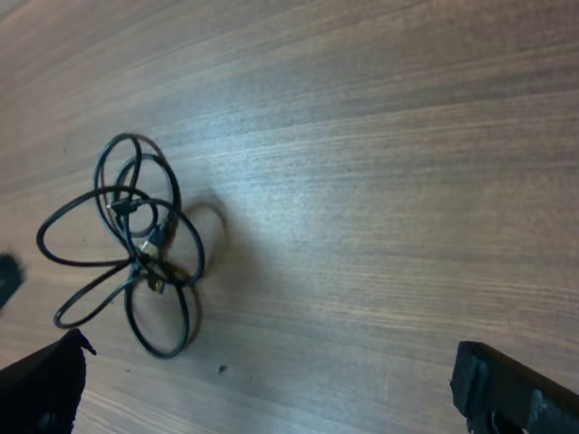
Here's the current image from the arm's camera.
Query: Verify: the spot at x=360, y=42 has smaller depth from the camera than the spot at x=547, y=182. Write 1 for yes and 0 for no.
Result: 0
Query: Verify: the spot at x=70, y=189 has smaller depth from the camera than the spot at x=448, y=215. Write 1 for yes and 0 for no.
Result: 0
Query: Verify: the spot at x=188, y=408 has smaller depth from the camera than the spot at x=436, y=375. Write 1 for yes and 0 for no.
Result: 0
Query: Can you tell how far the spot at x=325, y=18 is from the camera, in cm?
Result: 29.3 cm
